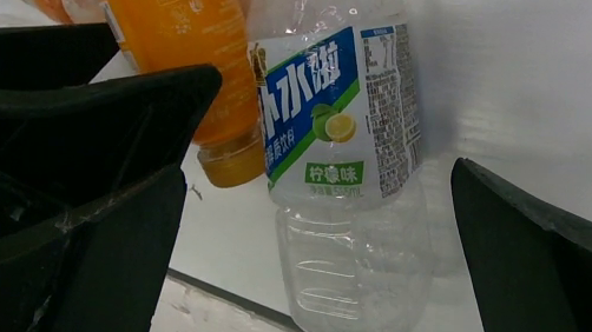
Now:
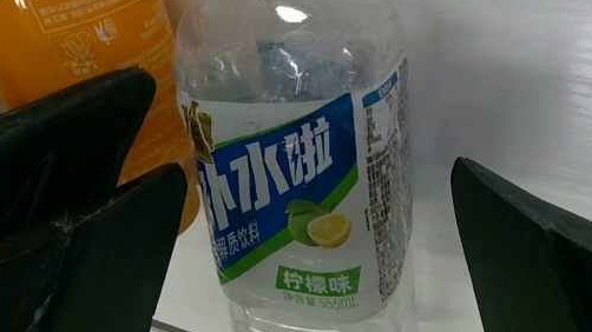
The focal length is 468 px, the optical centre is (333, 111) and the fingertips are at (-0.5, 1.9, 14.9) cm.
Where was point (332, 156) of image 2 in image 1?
[340, 70]
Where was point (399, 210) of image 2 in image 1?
[399, 133]
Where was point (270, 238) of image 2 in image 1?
[301, 139]
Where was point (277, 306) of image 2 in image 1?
[306, 200]
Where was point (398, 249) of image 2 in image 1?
[396, 160]
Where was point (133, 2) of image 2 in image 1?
out of view
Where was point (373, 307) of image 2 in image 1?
[375, 201]
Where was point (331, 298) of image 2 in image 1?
[343, 186]
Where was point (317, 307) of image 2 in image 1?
[333, 196]
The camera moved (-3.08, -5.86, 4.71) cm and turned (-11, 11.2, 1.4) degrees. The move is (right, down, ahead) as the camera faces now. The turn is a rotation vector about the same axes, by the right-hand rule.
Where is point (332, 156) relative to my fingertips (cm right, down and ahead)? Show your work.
In image 1: (340, 70)
Lens distortion: small
With the camera's turn undone = (340, 70) rotated by (11, -11.2, -1.4) degrees = (244, -24)
Parallax in y = -24 − 156 = -180 px
Pixels from centre = -24 − 111 = -135 px
Depth = (focal length × move down − pixels from centre × move ahead) ÷ parallax = (468 × (-5.86) − (-135) × 4.71) ÷ (-180) = (-2742.48 − (-635.85)) ÷ (-180) = -2106.63 ÷ (-180) = 11.7 cm
Right of the camera = (x − centre x) × depth ÷ focal length = (332 − 333) × 11.7 ÷ 468 = 0.0 cm
Down from the camera = (y − centre y) × depth ÷ focal length = (156 − 111) × 11.7 ÷ 468 = 1.1 cm
Offset = (right, down, depth) − fingertips = (0.0, 1.1, 11.7) − (-0.5, 1.9, 14.9) = (0.5, -0.8, -3.2) cm
Would closing now pinch that exact spot? no
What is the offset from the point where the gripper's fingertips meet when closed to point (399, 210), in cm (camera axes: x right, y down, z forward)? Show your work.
In image 1: (399, 133)
Lens distortion: small
With the camera's turn undone = (399, 133) rotated by (11, -11.2, -1.4) degrees = (306, 42)
Parallax in y = 42 − 210 = -168 px
Pixels from centre = 42 − 111 = -69 px
Depth = (focal length × move down − pixels from centre × move ahead) ÷ parallax = (468 × (-5.86) − (-69) × 4.71) ÷ (-168) = (-2742.48 − (-324.99)) ÷ (-168) = -2417.49 ÷ (-168) = 14.4 cm
Right of the camera = (x − centre x) × depth ÷ focal length = (399 − 333) × 14.4 ÷ 468 = 2.0 cm
Down from the camera = (y − centre y) × depth ÷ focal length = (210 − 111) × 14.4 ÷ 468 = 3.0 cm
Offset = (right, down, depth) − fingertips = (2.0, 3.0, 14.4) − (-0.5, 1.9, 14.9) = (2.5, 1.1, -0.5) cm
Would closing now pinch that exact spot? maybe
